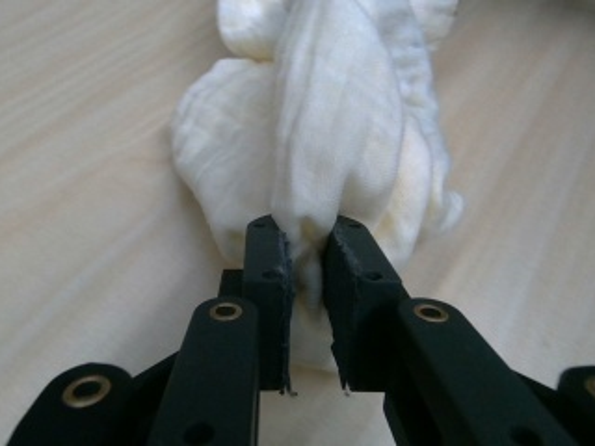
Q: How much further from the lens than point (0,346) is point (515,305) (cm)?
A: 3
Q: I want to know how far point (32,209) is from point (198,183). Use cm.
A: 6
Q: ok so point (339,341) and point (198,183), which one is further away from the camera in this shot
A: point (198,183)
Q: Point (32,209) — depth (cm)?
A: 14
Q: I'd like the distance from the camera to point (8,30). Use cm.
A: 18
